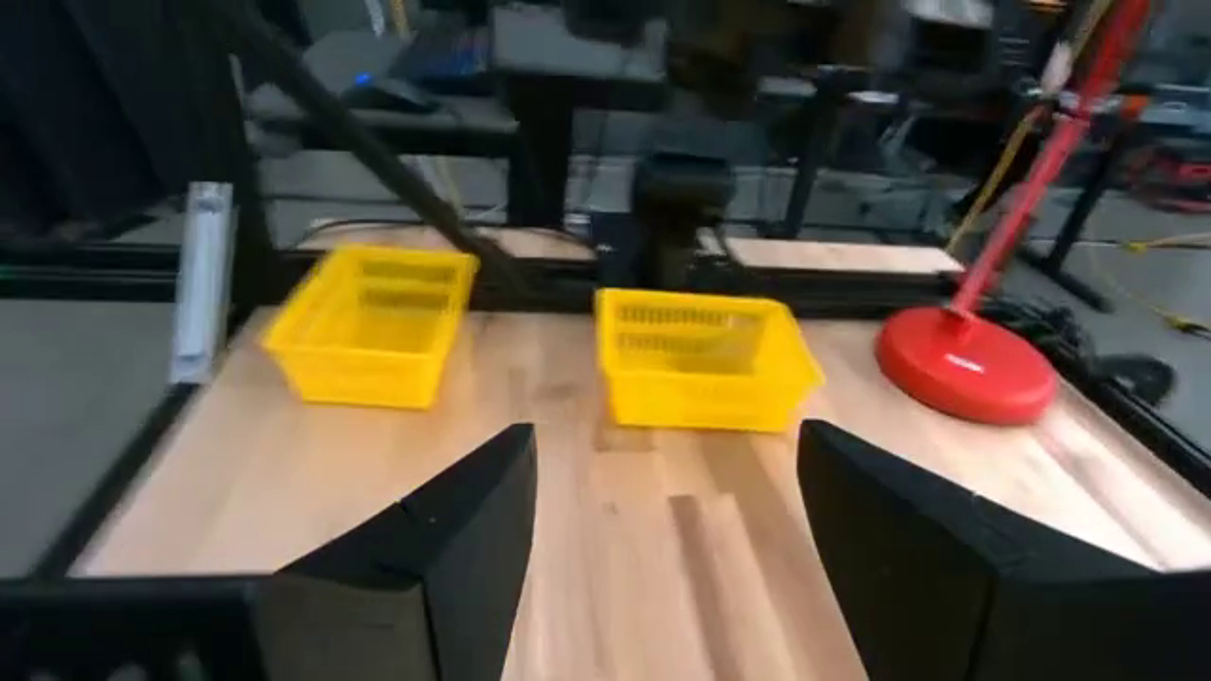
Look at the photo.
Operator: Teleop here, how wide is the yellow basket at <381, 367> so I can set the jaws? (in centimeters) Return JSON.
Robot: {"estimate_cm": 11.9}
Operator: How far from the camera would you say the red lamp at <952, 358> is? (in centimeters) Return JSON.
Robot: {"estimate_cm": 52.7}
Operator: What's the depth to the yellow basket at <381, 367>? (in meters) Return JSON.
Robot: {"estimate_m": 0.413}
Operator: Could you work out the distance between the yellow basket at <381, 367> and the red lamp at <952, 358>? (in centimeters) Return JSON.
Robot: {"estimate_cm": 46.5}
